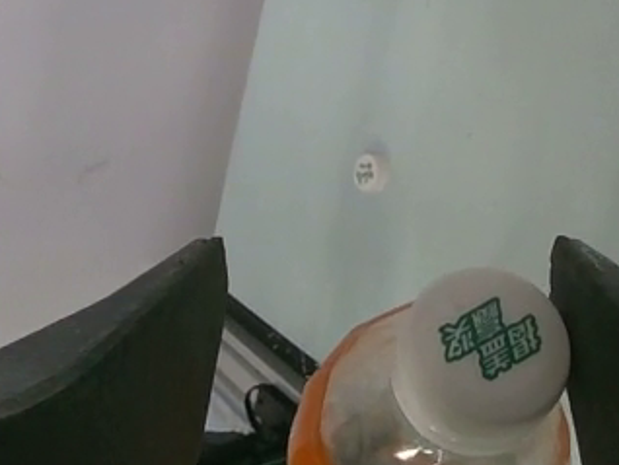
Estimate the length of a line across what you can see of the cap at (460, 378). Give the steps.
Real size: about 3.2 cm
Opposite edges: (414, 425), (544, 294)
Apparent size = sqrt((544 - 414)^2 + (425 - 294)^2) = 185 px
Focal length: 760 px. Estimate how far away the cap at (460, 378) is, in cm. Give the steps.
Distance from the camera = focal length * real size / apparent size = 760 * 3.2 / 185 = 13.1 cm
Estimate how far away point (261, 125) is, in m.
0.746
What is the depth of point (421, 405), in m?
0.129
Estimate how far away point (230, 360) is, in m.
0.736
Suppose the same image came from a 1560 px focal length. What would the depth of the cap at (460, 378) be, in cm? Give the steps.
Distance from the camera = focal length * real size / apparent size = 1560 * 3.2 / 185 = 27.0 cm
